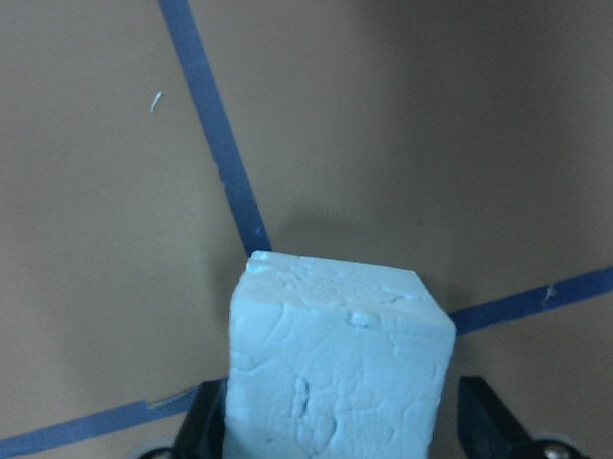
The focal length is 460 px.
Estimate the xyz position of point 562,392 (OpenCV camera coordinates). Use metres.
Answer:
(0.101, 0.065, 0.183)

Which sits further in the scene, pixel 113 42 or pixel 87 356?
pixel 87 356

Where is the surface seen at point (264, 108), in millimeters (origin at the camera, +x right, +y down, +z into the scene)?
(-15, -44, 167)

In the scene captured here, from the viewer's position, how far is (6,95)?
0.553 ft

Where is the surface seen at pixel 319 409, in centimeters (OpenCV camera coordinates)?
(0.3, 5.0, 12.8)

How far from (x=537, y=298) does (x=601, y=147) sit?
5.9 cm

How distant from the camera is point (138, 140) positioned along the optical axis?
17.0 centimetres

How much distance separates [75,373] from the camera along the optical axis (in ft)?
0.616

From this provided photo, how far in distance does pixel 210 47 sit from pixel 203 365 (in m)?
0.121

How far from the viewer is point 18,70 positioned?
16.7 cm

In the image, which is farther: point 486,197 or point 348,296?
point 486,197

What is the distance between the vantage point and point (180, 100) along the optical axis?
0.549 feet

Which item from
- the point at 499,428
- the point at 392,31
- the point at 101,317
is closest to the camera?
the point at 499,428

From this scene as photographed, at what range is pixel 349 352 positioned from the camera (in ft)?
0.409

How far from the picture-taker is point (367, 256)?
0.176 metres

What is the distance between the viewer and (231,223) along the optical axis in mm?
175

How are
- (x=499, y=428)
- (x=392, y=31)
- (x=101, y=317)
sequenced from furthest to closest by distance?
(x=101, y=317)
(x=392, y=31)
(x=499, y=428)

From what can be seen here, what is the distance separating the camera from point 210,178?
0.172 metres

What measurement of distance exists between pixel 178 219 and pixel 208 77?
0.175 ft

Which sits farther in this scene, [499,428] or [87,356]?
[87,356]

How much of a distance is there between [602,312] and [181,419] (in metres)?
0.171

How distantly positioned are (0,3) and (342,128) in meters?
0.129

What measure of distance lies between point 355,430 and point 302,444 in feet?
0.049
